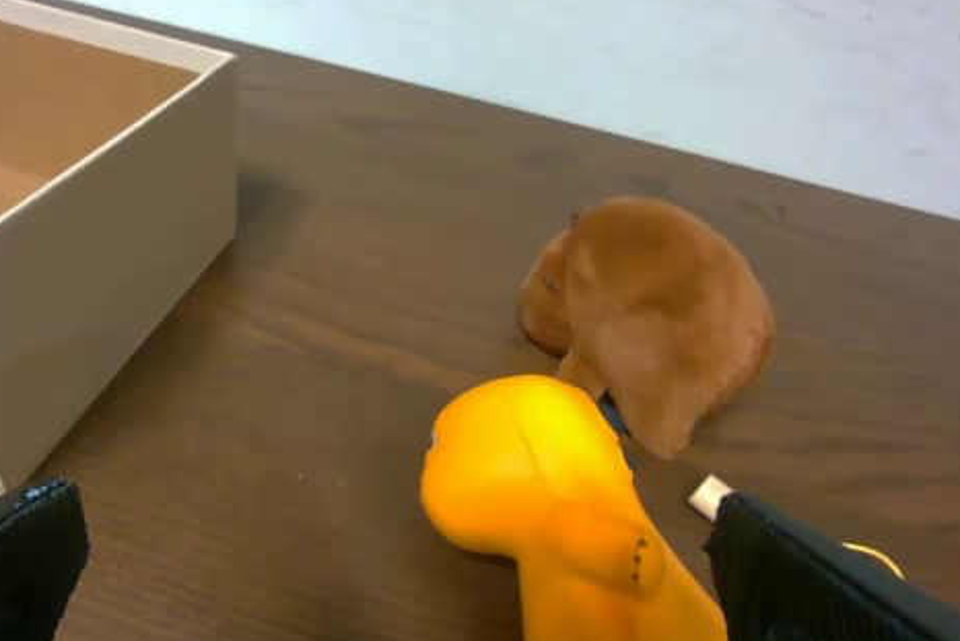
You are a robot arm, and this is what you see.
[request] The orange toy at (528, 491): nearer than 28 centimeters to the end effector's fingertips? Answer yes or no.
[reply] Yes.
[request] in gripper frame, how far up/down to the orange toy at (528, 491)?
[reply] Down: 6.6 centimeters.
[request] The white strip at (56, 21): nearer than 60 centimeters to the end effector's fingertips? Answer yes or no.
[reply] Yes.
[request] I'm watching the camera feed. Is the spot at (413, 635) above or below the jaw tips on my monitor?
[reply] Below.
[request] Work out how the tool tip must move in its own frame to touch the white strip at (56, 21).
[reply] Left: 16.1 centimeters, up: 5.8 centimeters, forward: 26.7 centimeters.
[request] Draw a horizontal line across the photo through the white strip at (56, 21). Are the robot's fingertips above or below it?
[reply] Below.
